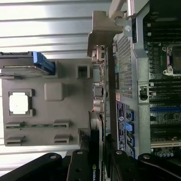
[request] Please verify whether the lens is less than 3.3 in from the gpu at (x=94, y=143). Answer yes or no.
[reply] no
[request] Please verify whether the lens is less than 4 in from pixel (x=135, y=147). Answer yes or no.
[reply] no
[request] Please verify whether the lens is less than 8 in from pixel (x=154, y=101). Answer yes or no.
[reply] no
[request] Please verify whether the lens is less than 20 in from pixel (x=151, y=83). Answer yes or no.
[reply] yes
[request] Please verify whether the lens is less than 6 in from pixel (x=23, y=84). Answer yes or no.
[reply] no
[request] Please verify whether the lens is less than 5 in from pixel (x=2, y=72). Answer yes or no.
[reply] no
